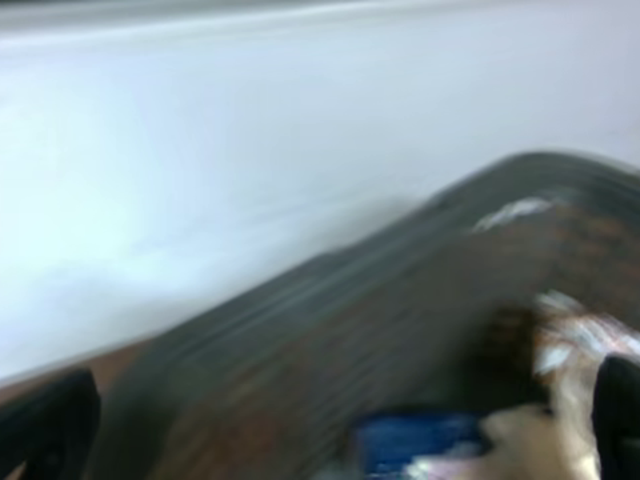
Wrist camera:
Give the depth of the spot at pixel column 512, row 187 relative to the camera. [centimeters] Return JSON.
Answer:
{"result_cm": 38.5}
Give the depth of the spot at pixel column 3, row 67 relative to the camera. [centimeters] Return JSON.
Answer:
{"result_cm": 31.7}
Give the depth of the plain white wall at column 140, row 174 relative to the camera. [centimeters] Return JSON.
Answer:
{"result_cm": 41.6}
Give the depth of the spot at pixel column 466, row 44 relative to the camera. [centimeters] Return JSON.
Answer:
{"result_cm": 50.9}
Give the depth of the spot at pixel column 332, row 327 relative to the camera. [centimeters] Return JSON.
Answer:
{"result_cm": 31.5}
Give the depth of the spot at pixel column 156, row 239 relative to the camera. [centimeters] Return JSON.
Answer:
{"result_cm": 47.0}
